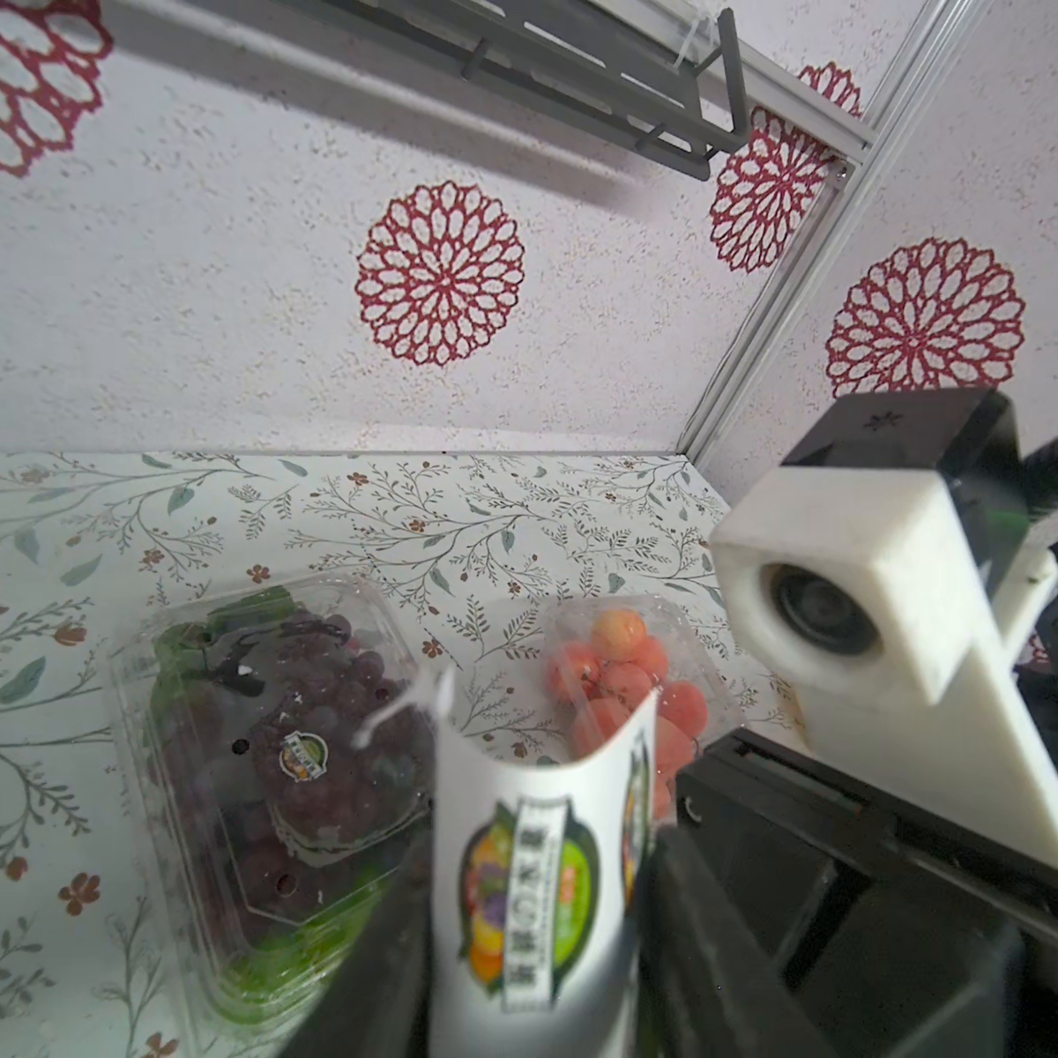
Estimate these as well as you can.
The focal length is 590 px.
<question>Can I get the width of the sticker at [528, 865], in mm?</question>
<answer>Best guess: 15 mm.</answer>
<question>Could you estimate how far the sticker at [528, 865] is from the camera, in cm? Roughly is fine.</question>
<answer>I'd say 7 cm.</answer>
